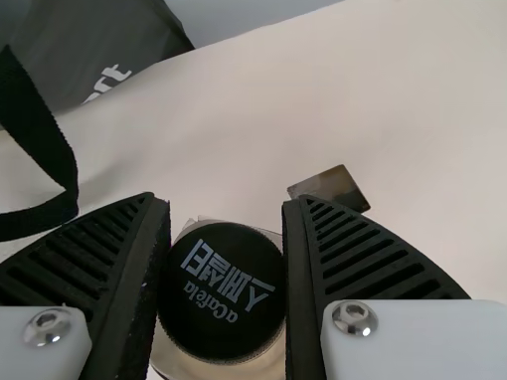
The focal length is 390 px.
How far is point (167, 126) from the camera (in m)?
0.396
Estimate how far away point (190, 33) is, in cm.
65.2
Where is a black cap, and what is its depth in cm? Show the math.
Pixel: (223, 280)
Opposite edges: (221, 223), (221, 361)
Size in the image = 361 - 223 = 138 px
Physical size: about 3.7 cm
Depth = focal length * physical size / size in the image = 390 * 3.7 / 138 = 10.5 cm
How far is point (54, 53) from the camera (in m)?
0.271
